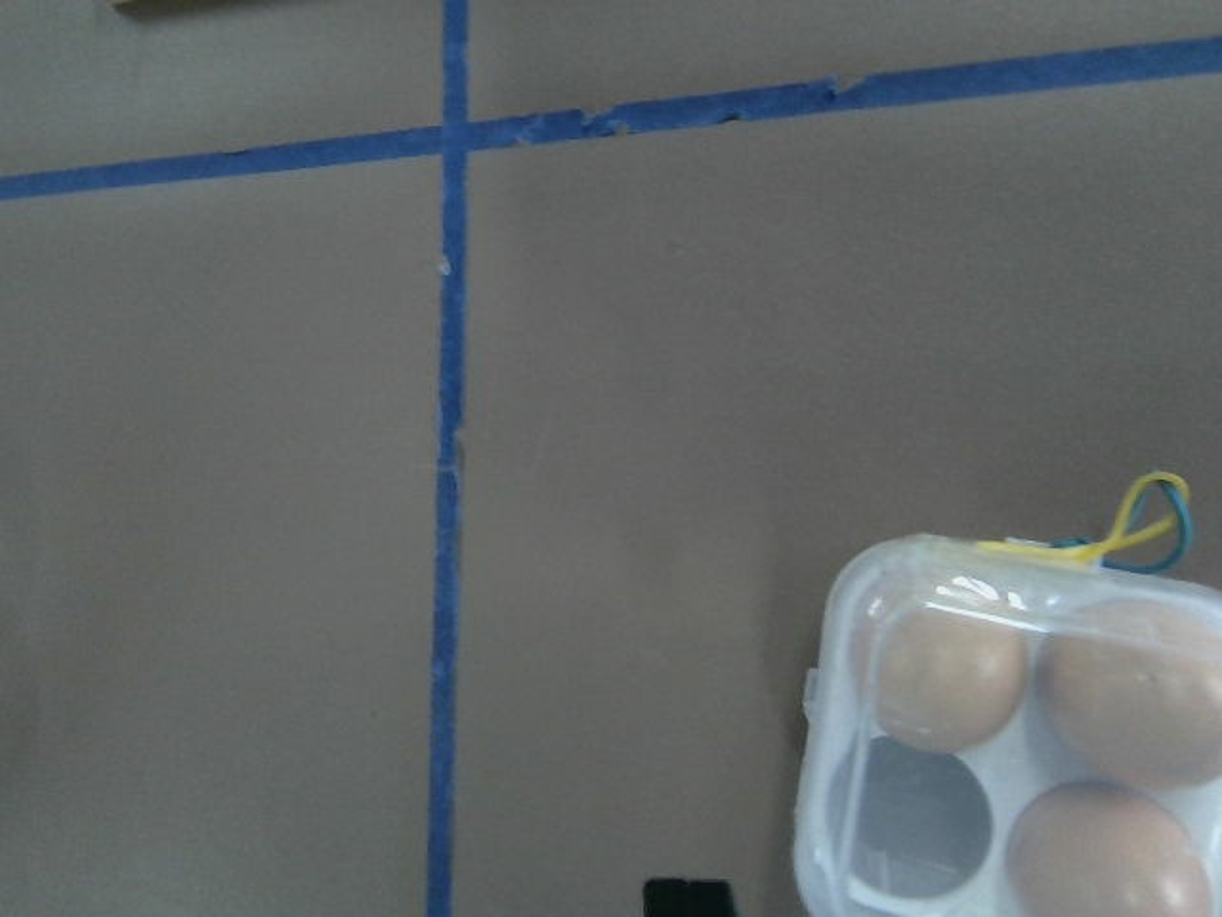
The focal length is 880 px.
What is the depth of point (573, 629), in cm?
29.9
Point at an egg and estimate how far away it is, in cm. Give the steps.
Location: (1131, 696)
Endpoints: (1131, 600), (1131, 784)
Span in the image = 784 - 600 = 184 px
Physical span ≈ 4.3 cm
Depth = focal length · physical span / span in the image = 880 · 4.3 / 184 = 20.6 cm
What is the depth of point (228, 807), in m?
0.34
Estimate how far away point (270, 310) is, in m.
0.34
